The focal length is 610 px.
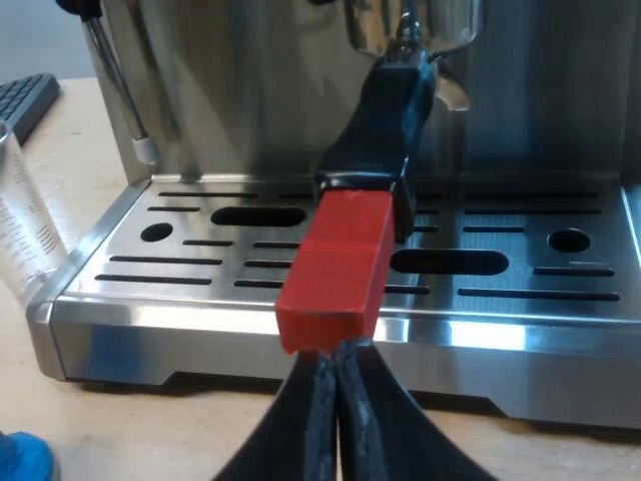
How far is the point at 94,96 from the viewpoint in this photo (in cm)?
69.1

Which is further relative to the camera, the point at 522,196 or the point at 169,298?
the point at 522,196

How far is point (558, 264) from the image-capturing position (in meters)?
0.283

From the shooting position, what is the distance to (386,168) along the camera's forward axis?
0.166 m

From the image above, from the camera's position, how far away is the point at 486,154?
1.127 ft

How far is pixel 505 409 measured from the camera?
0.268 metres

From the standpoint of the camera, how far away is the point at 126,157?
399 mm

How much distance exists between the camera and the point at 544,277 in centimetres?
27.8

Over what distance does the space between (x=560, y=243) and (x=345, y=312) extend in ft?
0.655

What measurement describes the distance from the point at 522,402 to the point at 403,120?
14.2 cm

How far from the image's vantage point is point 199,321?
0.966 ft

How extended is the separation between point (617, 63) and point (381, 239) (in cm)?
21.6

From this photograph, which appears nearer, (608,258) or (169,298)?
(608,258)

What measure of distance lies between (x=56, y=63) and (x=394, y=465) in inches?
35.71

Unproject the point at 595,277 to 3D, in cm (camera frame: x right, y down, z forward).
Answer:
(11.8, 1.1, 27.3)

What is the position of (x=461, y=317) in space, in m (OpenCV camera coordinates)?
(0.057, 0.029, 0.267)

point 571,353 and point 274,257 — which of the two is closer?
point 571,353
